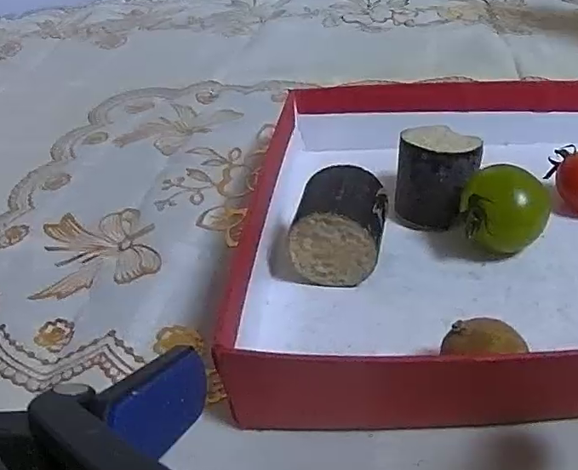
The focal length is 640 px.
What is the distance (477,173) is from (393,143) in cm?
9.2

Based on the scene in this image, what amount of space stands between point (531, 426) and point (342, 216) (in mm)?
96

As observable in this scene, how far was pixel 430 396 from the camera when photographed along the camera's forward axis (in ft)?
0.551

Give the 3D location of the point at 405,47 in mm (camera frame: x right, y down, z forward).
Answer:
(88, -147, 475)

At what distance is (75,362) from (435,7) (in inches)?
19.29

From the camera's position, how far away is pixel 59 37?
0.603 meters

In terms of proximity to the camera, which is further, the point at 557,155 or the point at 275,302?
the point at 557,155

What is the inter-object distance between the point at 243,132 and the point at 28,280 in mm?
155

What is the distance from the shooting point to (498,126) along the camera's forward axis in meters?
0.314

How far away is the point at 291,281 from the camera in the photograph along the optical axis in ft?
0.798

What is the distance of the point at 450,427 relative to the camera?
176 mm

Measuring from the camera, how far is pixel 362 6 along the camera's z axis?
1.961ft

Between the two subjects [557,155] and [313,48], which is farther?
[313,48]

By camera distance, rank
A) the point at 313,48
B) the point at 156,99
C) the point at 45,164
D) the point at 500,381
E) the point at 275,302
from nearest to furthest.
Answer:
the point at 500,381 → the point at 275,302 → the point at 45,164 → the point at 156,99 → the point at 313,48

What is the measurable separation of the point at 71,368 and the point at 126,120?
0.722ft

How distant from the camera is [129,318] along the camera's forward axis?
23.6 cm

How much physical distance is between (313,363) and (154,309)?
3.65 inches

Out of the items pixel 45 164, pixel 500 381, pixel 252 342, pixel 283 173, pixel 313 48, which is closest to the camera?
pixel 500 381

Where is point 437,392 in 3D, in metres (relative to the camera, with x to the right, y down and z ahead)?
(0.039, 0.043, 0.166)

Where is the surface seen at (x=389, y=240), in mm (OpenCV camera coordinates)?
(41, 2, 259)

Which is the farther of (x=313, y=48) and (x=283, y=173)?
(x=313, y=48)

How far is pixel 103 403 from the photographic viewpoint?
10.5 centimetres

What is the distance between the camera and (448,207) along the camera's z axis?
0.828ft
